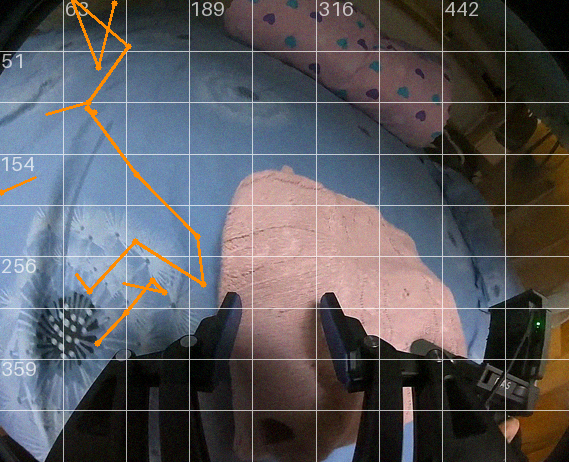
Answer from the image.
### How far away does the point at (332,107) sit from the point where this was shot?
53.0 centimeters

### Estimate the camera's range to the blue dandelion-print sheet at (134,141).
17.1 centimeters

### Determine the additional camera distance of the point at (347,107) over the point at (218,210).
43.5 centimeters

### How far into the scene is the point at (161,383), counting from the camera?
5.2 centimeters

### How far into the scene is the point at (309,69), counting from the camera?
58.8 centimeters

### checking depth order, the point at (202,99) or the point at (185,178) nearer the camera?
the point at (185,178)

